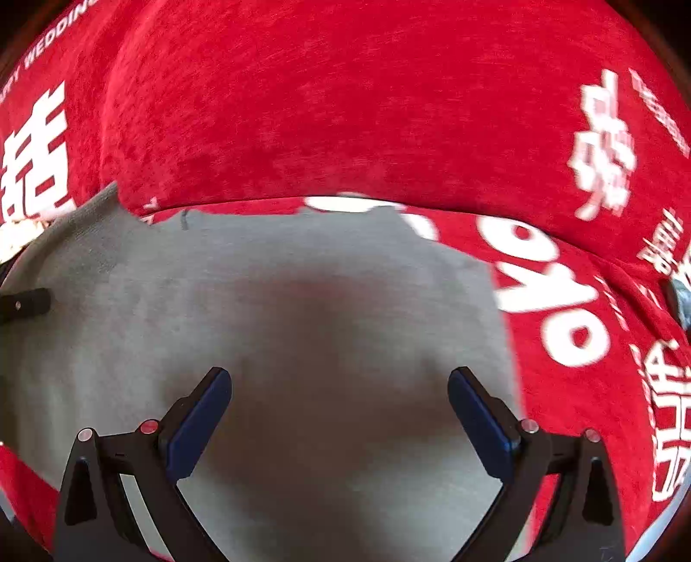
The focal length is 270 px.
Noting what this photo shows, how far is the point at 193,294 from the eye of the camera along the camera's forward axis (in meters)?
0.170

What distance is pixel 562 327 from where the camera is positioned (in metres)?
0.163

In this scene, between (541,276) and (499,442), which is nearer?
(499,442)

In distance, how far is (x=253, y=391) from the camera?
134 millimetres

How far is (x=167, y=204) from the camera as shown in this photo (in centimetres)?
27.8

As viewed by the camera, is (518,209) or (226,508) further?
(518,209)

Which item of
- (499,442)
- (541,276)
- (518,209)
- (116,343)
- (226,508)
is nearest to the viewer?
(499,442)

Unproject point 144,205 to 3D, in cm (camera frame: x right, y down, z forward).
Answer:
(-26.7, -12.2, 27.6)

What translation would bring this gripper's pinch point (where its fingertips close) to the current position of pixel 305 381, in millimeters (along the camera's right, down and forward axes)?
(-19, 11, 10)

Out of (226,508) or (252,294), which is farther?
(252,294)

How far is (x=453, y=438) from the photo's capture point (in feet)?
0.385

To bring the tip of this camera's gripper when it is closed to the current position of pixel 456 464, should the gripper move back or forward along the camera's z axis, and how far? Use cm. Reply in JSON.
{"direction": "back", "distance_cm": 2.2}

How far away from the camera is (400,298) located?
6.77 inches

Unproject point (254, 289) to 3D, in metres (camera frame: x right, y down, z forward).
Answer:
(-0.058, -0.003, 0.176)

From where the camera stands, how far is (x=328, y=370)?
0.469 ft

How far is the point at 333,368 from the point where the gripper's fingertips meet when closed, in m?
0.016

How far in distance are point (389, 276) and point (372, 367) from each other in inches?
2.66

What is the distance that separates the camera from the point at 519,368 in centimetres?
14.2

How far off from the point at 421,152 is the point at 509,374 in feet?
0.662

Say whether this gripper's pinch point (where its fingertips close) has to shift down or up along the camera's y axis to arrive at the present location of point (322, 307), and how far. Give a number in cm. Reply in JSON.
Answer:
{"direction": "up", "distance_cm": 2.8}

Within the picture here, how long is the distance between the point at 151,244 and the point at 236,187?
0.113m

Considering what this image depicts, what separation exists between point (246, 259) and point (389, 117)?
0.171 m

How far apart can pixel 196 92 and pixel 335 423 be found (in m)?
0.292

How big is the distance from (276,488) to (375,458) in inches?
2.03

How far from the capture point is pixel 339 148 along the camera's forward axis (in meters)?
0.222

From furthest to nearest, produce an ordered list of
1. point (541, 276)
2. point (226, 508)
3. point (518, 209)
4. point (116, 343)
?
1. point (518, 209)
2. point (541, 276)
3. point (116, 343)
4. point (226, 508)

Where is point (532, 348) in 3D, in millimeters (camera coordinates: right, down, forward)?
(137, 39, 151)
